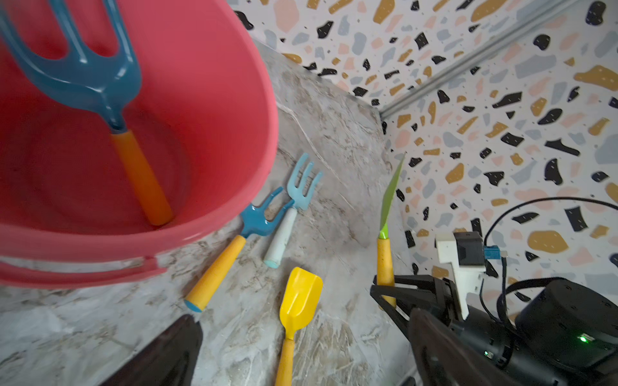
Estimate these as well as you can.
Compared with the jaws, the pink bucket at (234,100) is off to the left.
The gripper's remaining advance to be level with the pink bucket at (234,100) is 6.6 in.
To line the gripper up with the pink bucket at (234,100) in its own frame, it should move 2.7 in to the left and 2.9 in up.
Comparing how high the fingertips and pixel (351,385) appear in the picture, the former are higher.
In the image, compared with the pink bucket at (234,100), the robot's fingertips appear lower.
